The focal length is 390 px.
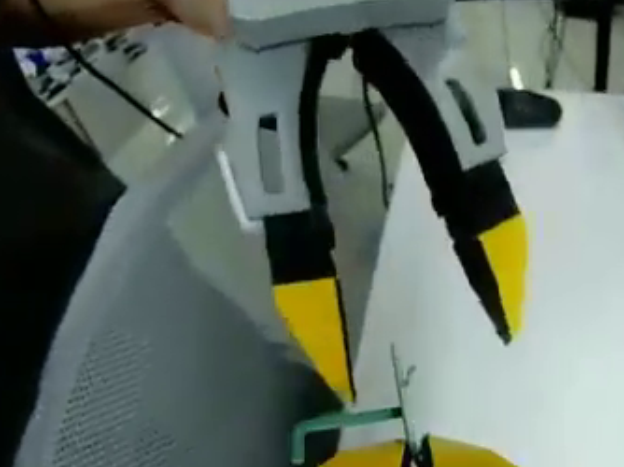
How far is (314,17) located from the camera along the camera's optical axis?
0.110 metres

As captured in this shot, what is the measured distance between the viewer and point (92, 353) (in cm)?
19.9

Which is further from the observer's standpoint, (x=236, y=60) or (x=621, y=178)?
(x=621, y=178)

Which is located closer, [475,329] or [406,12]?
[406,12]

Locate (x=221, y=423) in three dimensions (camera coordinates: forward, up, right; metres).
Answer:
(0.248, -0.127, -0.069)

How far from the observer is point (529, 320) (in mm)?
251

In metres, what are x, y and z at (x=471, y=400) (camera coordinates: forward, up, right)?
(0.229, -0.112, 0.101)

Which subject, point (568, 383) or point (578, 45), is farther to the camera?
point (578, 45)

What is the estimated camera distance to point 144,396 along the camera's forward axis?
0.709ft

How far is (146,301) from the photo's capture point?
23.9 cm

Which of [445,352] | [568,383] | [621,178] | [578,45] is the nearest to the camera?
[568,383]

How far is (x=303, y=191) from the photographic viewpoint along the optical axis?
0.126 meters

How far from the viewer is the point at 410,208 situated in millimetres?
372

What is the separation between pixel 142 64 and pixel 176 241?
3.679 meters

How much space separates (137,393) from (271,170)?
0.173 metres

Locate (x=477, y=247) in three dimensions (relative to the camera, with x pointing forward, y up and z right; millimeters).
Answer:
(127, -5, 56)

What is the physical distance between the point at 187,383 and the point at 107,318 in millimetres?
69

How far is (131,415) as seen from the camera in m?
0.204

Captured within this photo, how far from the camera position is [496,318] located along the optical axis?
133 mm

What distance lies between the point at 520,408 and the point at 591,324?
8.5cm

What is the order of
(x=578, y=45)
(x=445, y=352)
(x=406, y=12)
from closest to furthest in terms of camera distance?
1. (x=406, y=12)
2. (x=445, y=352)
3. (x=578, y=45)

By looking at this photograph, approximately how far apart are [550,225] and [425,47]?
0.250 metres

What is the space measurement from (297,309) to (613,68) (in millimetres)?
2762
